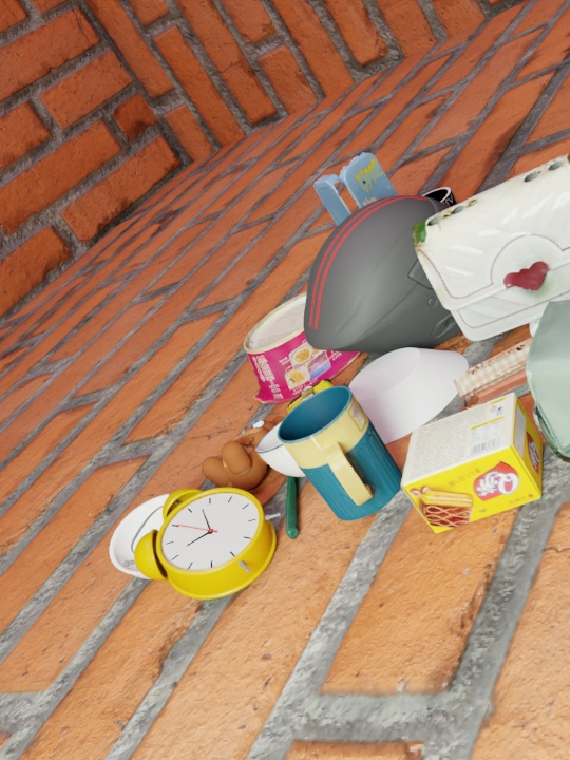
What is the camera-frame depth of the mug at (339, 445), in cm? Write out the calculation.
Opposite edges: (304, 398), (377, 510)
True size across the line of sight ≈ 12.7 cm
Size in the image = √((377 − 304)² + (510 − 398)²) = 134 px
Focal length ≈ 970 px
Distance = focal length × true size ÷ size in the image = 970 × 12.7 ÷ 134 = 91.9 cm
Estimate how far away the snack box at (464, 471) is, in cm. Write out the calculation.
Opposite edges: (403, 489), (543, 437)
True size across the line of sight ≈ 13.0 cm
Size in the image = √((543 − 403)² + (489 − 437)²) = 149 px
Distance = focal length × true size ÷ size in the image = 970 × 13.0 ÷ 149 = 84.6 cm
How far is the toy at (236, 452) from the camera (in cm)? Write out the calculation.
Opposite edges: (205, 476), (276, 422)
True size across the line of sight ≈ 10.3 cm
Size in the image = √((276 − 205)² + (476 − 422)²) = 89 px
Distance = focal length × true size ÷ size in the image = 970 × 10.3 ÷ 89 = 112.3 cm
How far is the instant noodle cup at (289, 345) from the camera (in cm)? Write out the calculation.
Opposite edges: (305, 293), (261, 402)
True size across the line of sight ≈ 15.7 cm
Size in the image = √((305 − 261)² + (402 − 293)²) = 118 px
Distance = focal length × true size ÷ size in the image = 970 × 15.7 ÷ 118 = 129.1 cm
